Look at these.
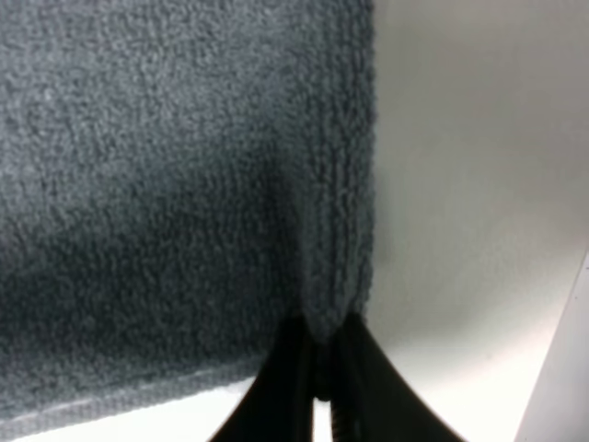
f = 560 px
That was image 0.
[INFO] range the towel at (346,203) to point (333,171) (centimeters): 0.7
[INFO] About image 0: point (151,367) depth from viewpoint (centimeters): 11.6
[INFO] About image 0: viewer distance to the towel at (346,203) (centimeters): 10.9
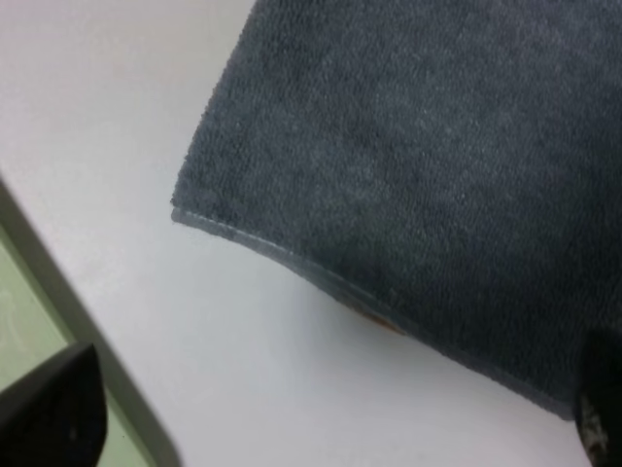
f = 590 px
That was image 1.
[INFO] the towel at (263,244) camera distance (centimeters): 22.2
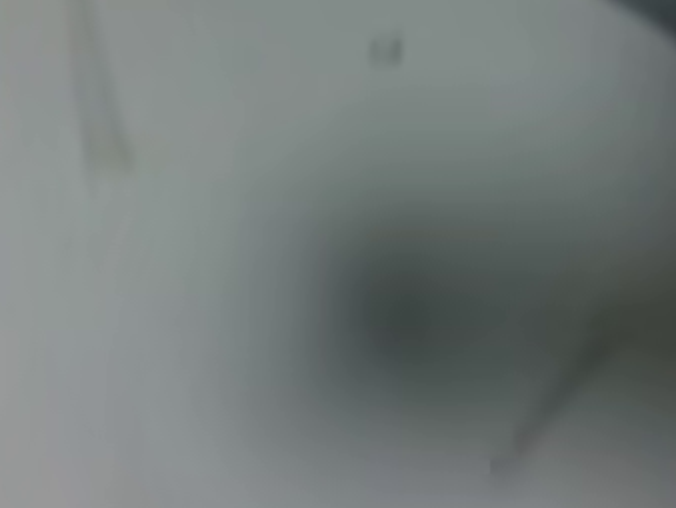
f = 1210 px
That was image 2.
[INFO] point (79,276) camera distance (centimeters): 24.8
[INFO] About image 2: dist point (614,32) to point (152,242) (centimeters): 10.8
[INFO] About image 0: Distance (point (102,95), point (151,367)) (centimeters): 5.5
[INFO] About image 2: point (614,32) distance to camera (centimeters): 26.0
